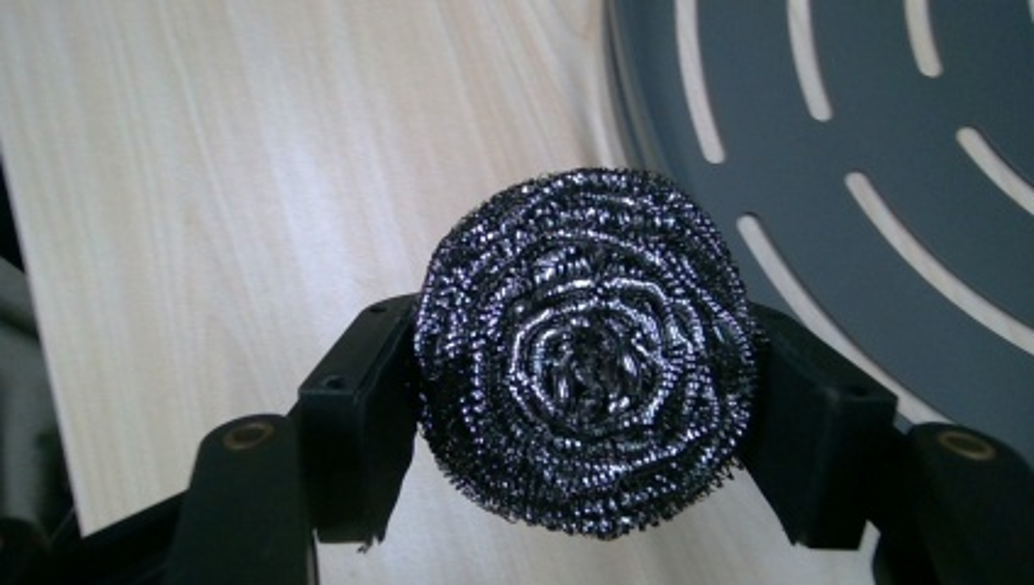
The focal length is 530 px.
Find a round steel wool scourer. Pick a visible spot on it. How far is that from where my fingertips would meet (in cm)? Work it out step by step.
Where the fingertips would meet: at (558, 323), depth ~ 11.2 cm
Round steel wool scourer: at (586, 337), depth ~ 6.6 cm
Ahead = object depth - fingertip depth = 6.6 - 11.2 = -4.6 cm
Right of the fingertips ~ 0.0 cm
Down from the fingertips ~ -0.1 cm
Total distance = sqrt(ahead**2 + right**2 + down**2) = sqrt((-4.6)**2 + 0.0**2 + (-0.1)**2) = 4.6 cm
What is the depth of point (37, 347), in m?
0.295
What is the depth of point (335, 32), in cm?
20.9
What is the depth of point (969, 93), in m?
0.183
